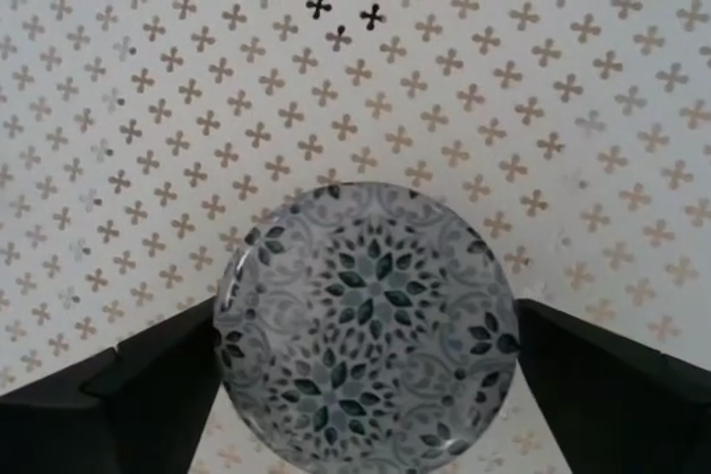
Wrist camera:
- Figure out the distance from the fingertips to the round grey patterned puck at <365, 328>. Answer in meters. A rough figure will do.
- Approx. 0.02 meters
